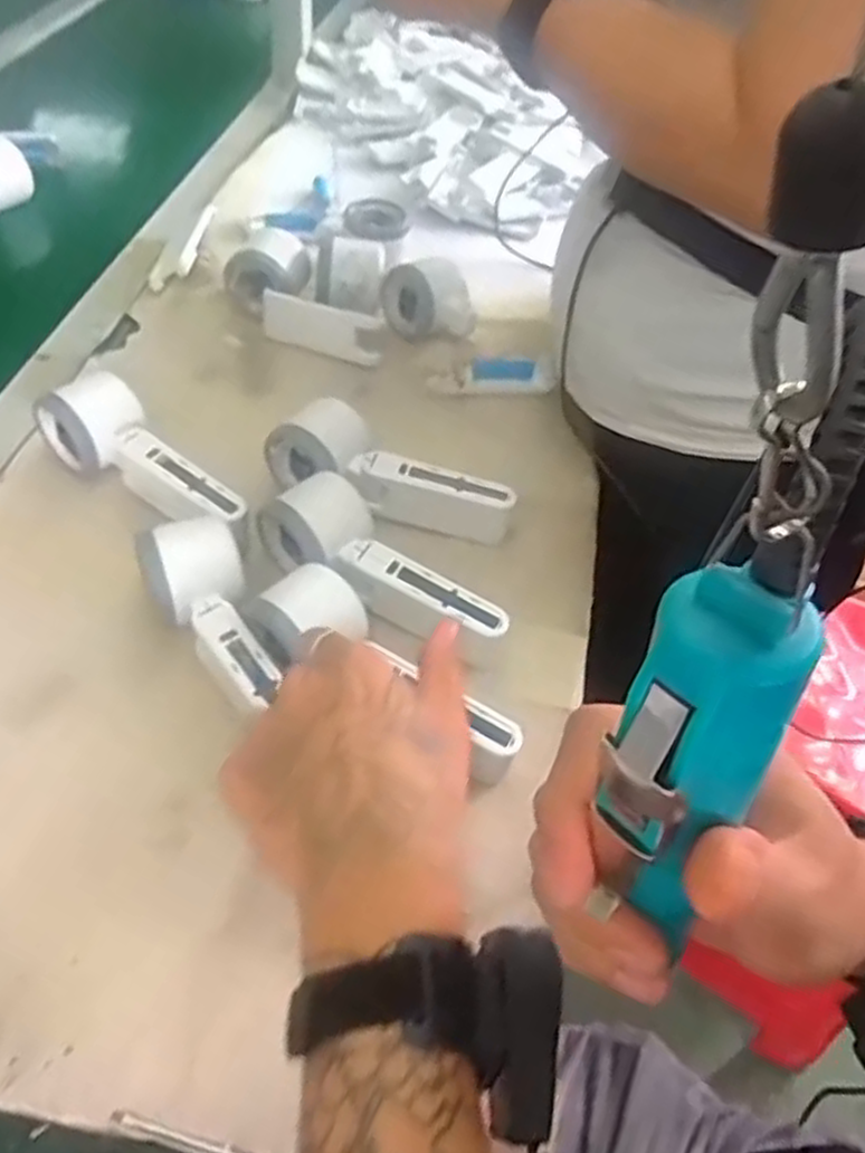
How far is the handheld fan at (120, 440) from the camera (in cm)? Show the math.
Edges: (79, 375), (233, 526)
True size ≈ 14.0 cm
Size in the image = √((233 − 79)² + (526 − 375)²) = 216 px
Focal length ≈ 840 px
Distance from the camera = focal length × true size / size in the image = 840 × 14.0 / 216 = 54.4 cm
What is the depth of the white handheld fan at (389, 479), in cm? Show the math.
Edges: (272, 432), (515, 506)
True size ≈ 17.2 cm
Size in the image = √((515 − 272)² + (506 − 432)²) = 254 px
Distance from the camera = focal length × true size / size in the image = 840 × 17.2 / 254 = 56.9 cm
